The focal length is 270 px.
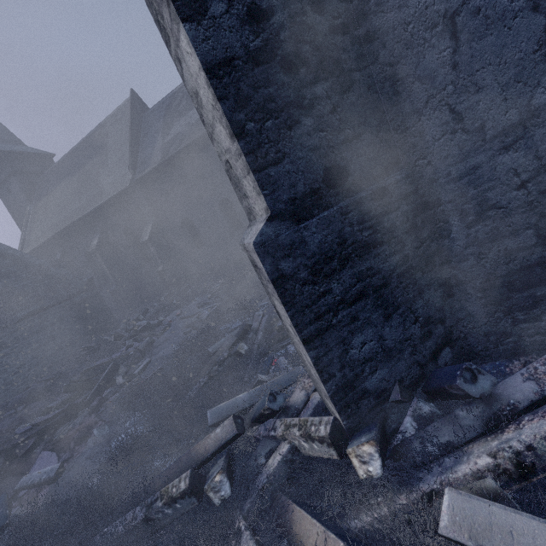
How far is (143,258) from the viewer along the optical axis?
18188mm

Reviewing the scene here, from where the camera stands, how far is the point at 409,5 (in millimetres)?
1822

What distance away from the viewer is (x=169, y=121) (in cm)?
1631

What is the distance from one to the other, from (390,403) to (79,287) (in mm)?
15650

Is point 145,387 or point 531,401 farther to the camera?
point 145,387

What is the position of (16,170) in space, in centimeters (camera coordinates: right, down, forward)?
(-2070, -830, 2205)

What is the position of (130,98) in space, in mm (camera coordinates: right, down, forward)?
(-9439, -11593, 18141)

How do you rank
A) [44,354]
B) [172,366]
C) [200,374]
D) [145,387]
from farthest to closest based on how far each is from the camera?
[44,354] > [172,366] > [145,387] > [200,374]

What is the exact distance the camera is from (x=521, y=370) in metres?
2.05

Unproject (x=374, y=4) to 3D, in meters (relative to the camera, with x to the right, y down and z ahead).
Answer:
(0.70, -1.84, 1.87)

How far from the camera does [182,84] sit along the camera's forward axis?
1702cm

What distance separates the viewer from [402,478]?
192 cm

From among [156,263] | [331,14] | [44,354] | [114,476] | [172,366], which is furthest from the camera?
[156,263]

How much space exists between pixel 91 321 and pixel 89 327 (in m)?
0.35

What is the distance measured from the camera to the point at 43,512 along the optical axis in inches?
121

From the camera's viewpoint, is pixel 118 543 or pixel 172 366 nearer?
pixel 118 543

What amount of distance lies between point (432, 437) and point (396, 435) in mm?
268

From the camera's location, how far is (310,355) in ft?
6.59

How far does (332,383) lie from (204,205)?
14931 mm

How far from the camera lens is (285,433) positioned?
8.39 feet

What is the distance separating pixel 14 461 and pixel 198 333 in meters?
3.92

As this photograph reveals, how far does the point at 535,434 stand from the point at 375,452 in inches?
37.0

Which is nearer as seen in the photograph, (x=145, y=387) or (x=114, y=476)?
(x=114, y=476)
